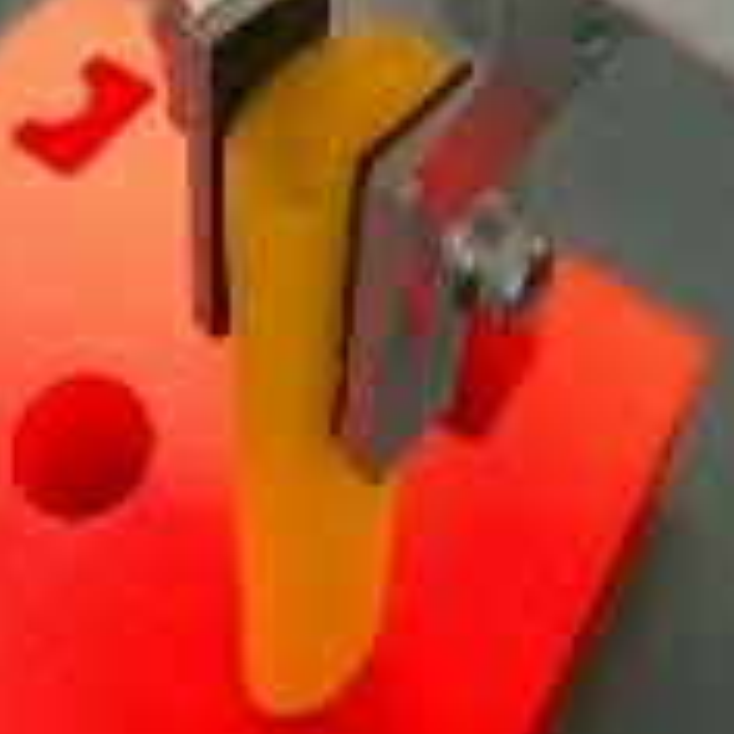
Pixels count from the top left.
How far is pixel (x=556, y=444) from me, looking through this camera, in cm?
25.1
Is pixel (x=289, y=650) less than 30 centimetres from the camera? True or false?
True
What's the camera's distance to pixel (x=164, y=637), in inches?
8.3
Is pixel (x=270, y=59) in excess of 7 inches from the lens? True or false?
False
